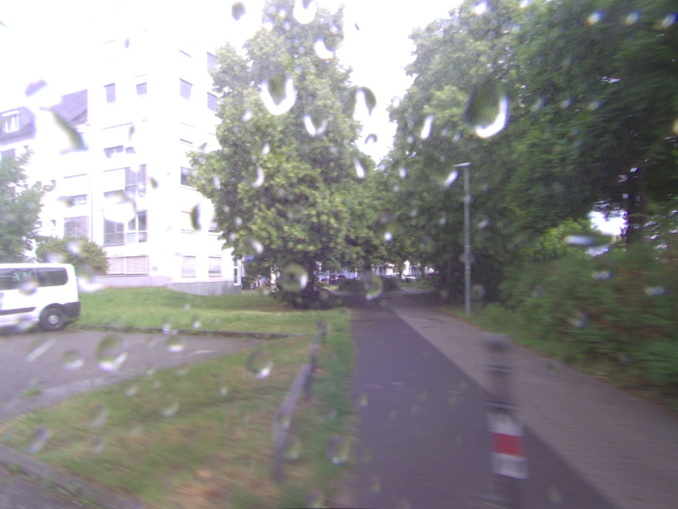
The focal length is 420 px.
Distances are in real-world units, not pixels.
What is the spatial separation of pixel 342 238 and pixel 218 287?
20.8m

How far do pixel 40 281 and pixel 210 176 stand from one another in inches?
247

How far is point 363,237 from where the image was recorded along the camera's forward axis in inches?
614

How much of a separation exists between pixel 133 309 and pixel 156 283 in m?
12.2

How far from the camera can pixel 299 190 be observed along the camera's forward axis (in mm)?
14815

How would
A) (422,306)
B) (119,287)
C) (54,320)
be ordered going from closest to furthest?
(54,320) → (422,306) → (119,287)

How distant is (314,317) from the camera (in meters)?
12.9

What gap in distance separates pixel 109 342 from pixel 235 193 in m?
8.84

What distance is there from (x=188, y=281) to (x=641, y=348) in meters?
28.4

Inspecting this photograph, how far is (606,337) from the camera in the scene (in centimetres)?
550

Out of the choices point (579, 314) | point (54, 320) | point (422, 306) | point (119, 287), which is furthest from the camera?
point (119, 287)

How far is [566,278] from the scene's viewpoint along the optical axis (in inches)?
288

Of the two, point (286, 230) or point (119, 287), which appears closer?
point (286, 230)

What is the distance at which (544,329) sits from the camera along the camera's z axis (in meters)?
8.23

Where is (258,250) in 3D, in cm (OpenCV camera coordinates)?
(-288, -14, 1468)

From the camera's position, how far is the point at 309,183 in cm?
1549

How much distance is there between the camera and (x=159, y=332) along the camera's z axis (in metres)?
10.5

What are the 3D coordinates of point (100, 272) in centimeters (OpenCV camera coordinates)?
(-1574, 110, 2687)

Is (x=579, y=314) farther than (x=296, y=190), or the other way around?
(x=296, y=190)

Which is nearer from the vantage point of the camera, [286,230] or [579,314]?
[579,314]

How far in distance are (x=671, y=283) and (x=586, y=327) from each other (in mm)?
1633

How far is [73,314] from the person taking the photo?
40.8ft

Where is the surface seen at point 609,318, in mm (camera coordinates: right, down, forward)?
(3344, 758, 5253)
